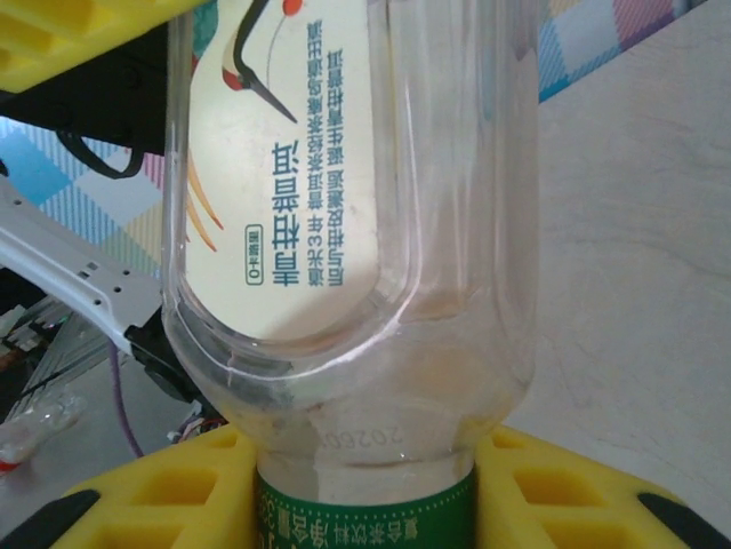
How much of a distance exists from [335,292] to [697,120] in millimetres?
538

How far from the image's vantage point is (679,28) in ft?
1.924

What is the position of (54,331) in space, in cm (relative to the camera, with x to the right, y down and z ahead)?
(-72.8, 13.1, 105.9)

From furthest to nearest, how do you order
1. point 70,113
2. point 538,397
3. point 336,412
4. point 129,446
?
point 129,446, point 538,397, point 70,113, point 336,412

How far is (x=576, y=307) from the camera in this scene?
0.363 m

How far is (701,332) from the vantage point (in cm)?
29.9

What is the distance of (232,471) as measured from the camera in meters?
0.068

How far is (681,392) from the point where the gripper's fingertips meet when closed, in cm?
27.6

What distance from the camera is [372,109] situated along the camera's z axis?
6.1 cm

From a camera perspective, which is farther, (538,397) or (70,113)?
(538,397)

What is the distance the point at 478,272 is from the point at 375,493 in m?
0.034

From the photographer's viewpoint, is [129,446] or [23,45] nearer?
[23,45]

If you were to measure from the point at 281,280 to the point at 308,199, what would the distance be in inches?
0.48

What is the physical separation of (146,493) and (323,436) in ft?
0.092

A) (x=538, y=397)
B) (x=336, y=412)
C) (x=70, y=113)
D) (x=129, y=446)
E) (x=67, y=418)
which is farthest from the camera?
(x=67, y=418)

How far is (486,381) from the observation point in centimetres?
6.7

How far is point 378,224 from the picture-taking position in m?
0.060

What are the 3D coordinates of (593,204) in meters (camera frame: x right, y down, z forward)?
(0.229, -0.070, 0.437)

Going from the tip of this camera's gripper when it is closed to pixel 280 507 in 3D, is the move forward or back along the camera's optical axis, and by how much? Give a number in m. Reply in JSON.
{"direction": "back", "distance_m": 0.025}

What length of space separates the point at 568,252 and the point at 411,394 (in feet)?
1.293

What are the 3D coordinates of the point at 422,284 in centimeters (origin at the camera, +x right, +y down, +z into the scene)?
(0.8, 0.1, 6.1)

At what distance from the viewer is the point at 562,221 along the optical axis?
0.442m

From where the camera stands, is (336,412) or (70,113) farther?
(70,113)

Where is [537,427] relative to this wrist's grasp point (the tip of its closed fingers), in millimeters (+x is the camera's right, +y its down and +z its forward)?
(122, 70, 217)

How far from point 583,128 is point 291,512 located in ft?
1.922

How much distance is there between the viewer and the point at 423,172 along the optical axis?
61 millimetres

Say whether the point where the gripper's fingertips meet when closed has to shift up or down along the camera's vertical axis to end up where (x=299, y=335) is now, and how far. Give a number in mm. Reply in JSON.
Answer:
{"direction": "up", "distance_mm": 27}
